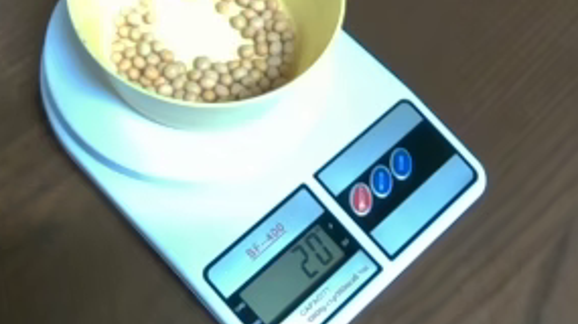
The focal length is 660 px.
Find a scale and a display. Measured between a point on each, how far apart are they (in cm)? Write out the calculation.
Scale: pixel (289, 207), depth ≈ 31.1 cm
Display: pixel (307, 262), depth ≈ 30.5 cm
Offset across the image ≈ 2.7 cm
Depth offset = 31.1 - 30.5 = 0.6 cm
Distance = sqrt(offset across the image^2 + depth offset^2) = sqrt(2.7^2 + 0.6^2) = 2.8 cm
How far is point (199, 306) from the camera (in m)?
0.314
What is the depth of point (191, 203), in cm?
30.8
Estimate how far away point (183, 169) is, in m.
0.300
